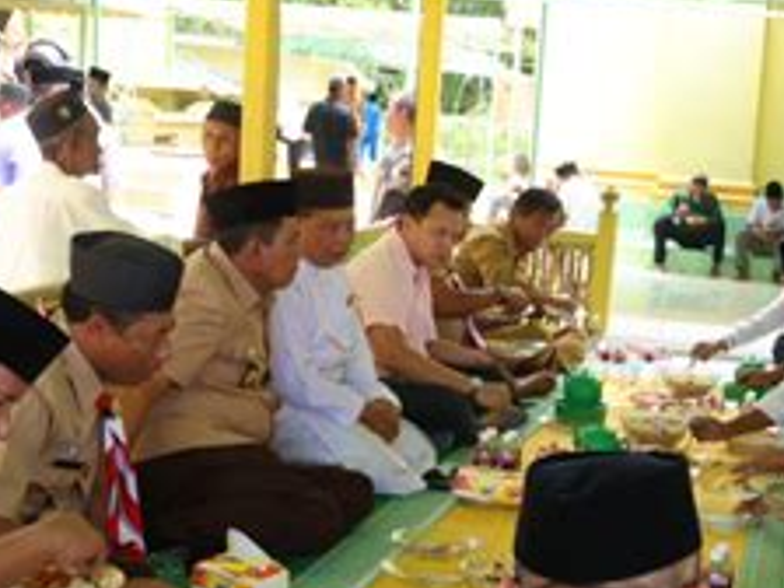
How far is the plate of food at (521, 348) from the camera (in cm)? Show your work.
Edges: (487, 348), (548, 350)
Actual span ≈ 33.9 cm
Span in the image = √((548 - 487)² + (350 - 348)²) = 61 px
Focal length ≈ 1520 px
Distance from the camera = focal length × actual span / span in the image = 1520 × 33.9 / 61 = 844.7 cm
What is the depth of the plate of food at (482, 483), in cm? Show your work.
Edges: (451, 482), (521, 490)
Actual span ≈ 26.3 cm
Span in the image = √((521 - 451)² + (490 - 482)²) = 70 px
Distance from the camera = focal length × actual span / span in the image = 1520 × 26.3 / 70 = 571.1 cm
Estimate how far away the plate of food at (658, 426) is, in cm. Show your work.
Edges: (621, 426), (688, 431)
Actual span ≈ 27.9 cm
Span in the image = √((688 - 621)² + (431 - 426)²) = 67 px
Distance from the camera = focal length × actual span / span in the image = 1520 × 27.9 / 67 = 633.0 cm
